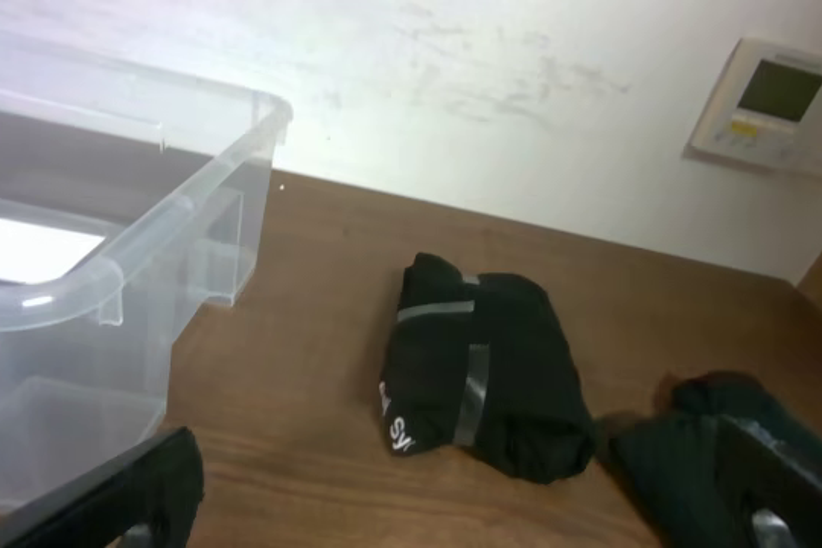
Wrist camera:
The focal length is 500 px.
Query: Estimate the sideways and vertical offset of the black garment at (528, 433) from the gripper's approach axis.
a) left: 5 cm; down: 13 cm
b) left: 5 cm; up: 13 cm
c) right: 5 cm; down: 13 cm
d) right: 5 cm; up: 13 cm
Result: c
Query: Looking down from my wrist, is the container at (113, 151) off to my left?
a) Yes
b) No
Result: a
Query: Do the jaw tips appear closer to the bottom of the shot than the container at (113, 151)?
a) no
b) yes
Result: b
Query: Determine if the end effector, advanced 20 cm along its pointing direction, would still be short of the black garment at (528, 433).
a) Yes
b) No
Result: b
